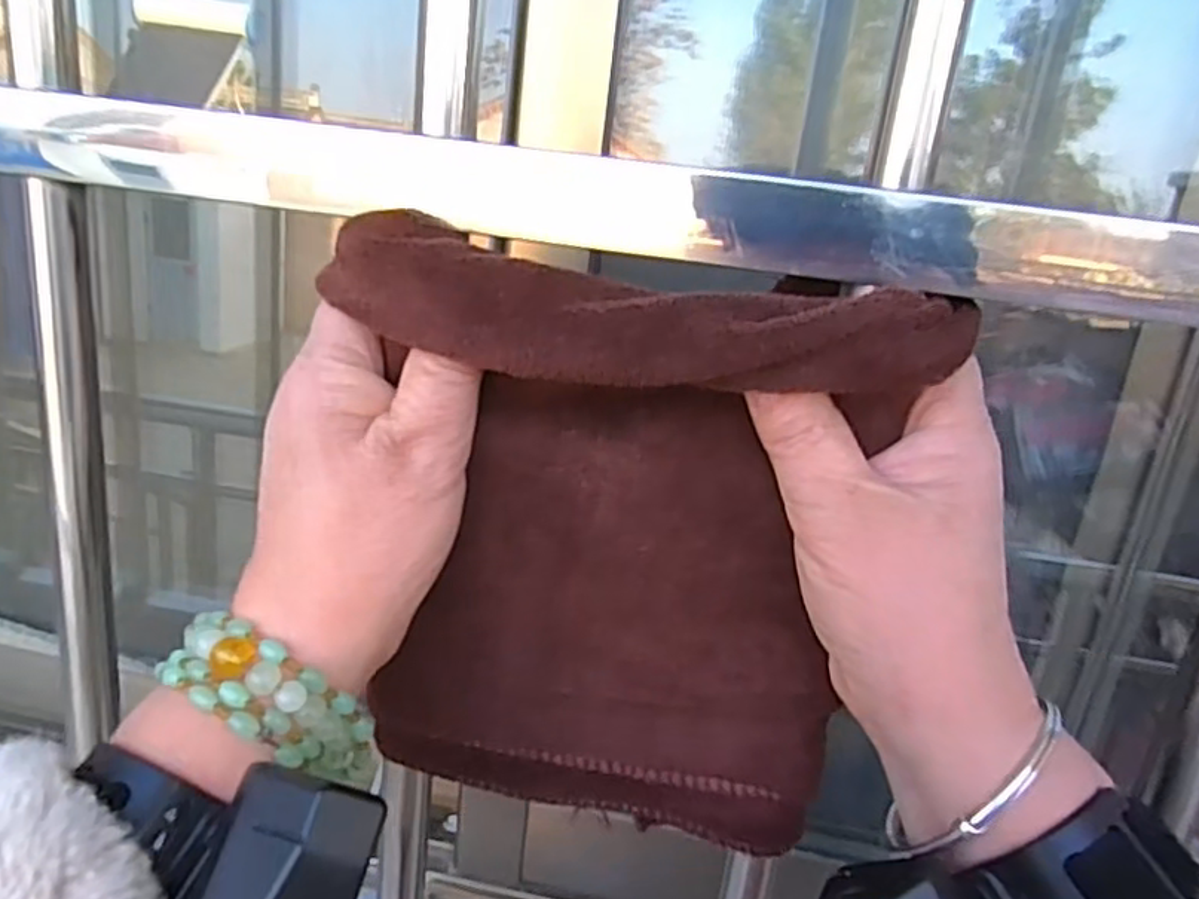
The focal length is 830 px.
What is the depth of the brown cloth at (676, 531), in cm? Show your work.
Opposite edges: (333, 253), (973, 353)
Actual size ~ 19.2 cm
Size in pixels = sqrt((973 - 333)**2 + (353 - 253)**2) = 648 px
Depth = focal length * actual size / size in pixels = 830 * 19.2 / 648 = 24.6 cm
